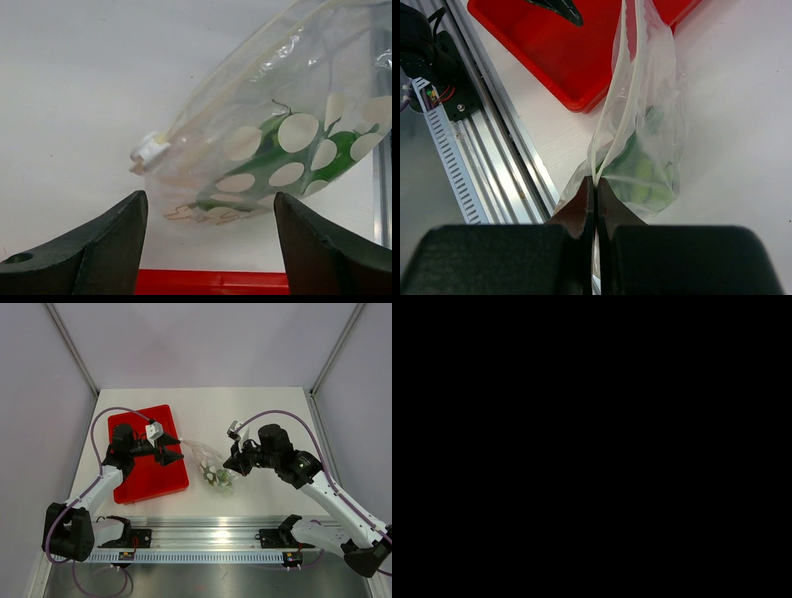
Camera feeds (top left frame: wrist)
Q: Which one's nearer, the pale zipper seen at (282,31) or point (331,78)?
a) point (331,78)
b) the pale zipper seen at (282,31)
A: b)
Q: How far is it from the pale zipper seen at (282,31) over to the dark green pod seen at (270,154)?
a) 17.8 centimetres
b) 8.2 centimetres
A: b)
Q: What's the depth of the dark green pod seen at (270,154) in this frame?
a) 21.4 centimetres
b) 30.0 centimetres
c) 42.1 centimetres
d) 15.2 centimetres
A: a)
Q: Depth estimate for point (121,76), please.
a) 408.9 centimetres
b) 50.7 centimetres
c) 204.0 centimetres
d) 101.7 centimetres
A: b)
Q: In three-dimensional space, how far apart are point (121,76) and point (124,225)?
a) 23.9 centimetres
b) 42.9 centimetres
A: b)
